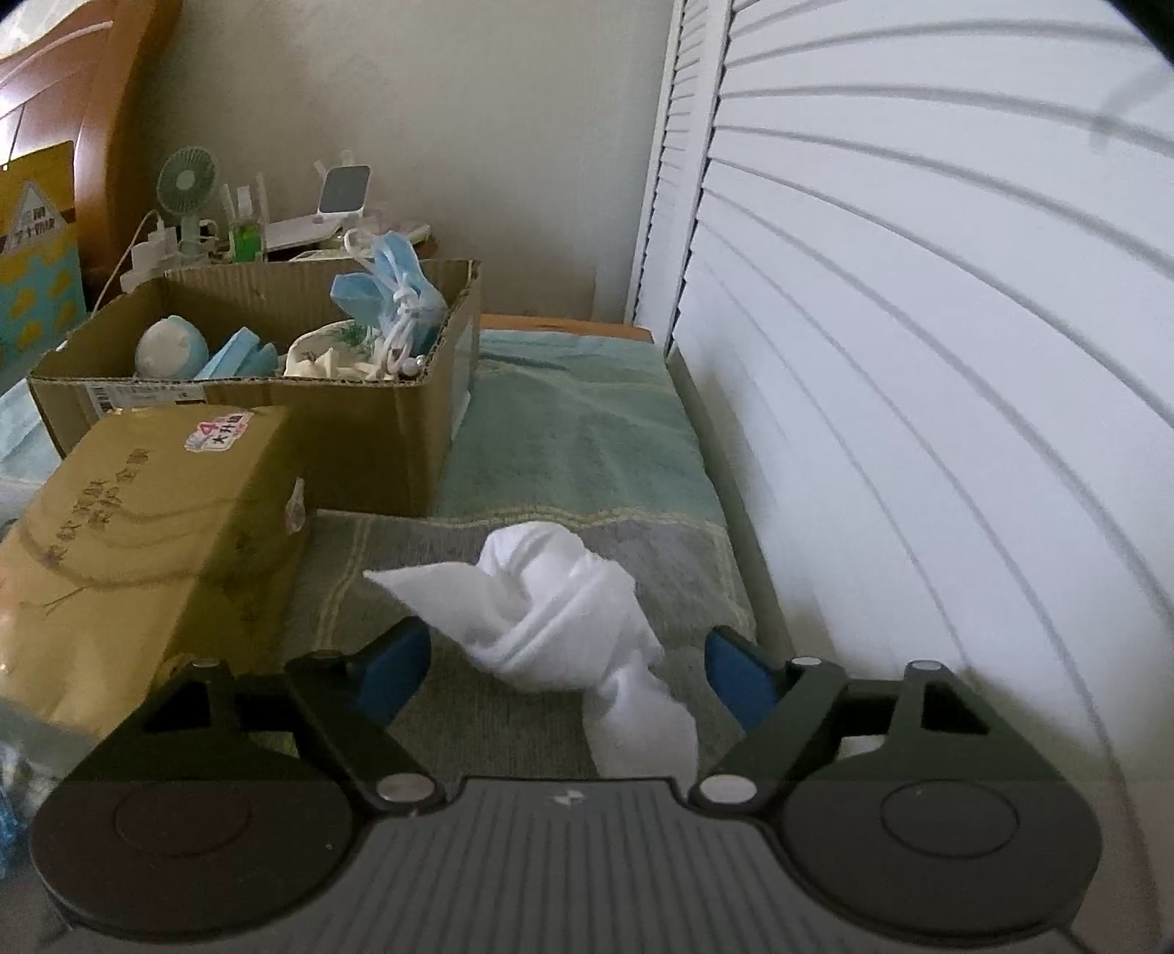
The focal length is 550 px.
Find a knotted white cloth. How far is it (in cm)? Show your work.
Location: (564, 609)
Opposite edges: (518, 691), (622, 567)
Size in the image = √((622 - 518)² + (691 - 567)²) = 162 px
Real size ≈ 4.3 cm
Distance from the camera = focal length · real size / size in the image = 550 · 4.3 / 162 = 14.6 cm
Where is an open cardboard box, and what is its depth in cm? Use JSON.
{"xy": [366, 439], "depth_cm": 18.9}
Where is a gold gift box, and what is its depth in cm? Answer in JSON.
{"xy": [147, 528], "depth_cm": 11.6}
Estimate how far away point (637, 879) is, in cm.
4.3
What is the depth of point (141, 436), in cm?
14.5
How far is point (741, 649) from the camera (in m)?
0.112
